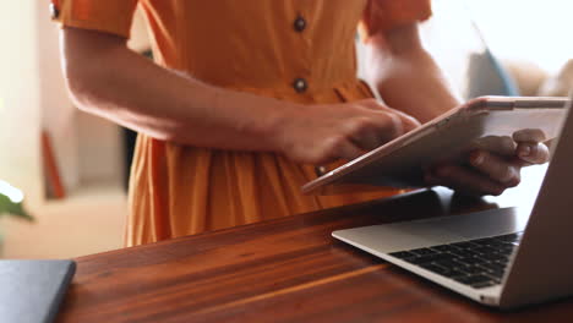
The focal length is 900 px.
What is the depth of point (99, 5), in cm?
137.2
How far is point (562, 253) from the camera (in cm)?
88.8
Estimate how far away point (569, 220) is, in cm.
88.0
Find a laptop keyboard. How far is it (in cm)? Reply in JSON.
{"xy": [467, 259], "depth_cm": 97.9}
